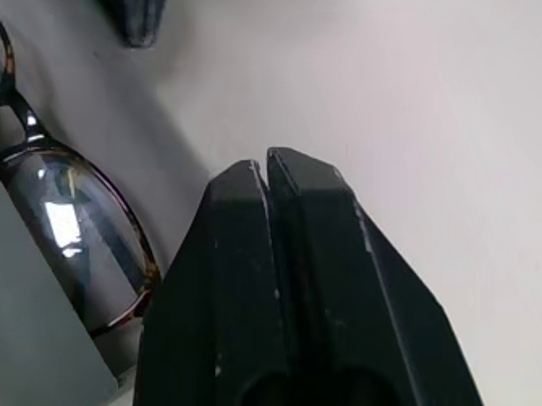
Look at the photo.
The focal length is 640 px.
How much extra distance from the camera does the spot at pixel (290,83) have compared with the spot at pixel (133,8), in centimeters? 6.1 cm
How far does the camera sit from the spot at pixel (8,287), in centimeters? 13.2 cm
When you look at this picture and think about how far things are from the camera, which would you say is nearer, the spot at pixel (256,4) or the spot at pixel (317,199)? The spot at pixel (317,199)
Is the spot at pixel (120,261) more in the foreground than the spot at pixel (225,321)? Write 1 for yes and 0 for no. 0
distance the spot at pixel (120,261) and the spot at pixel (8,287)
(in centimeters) 3.5 cm
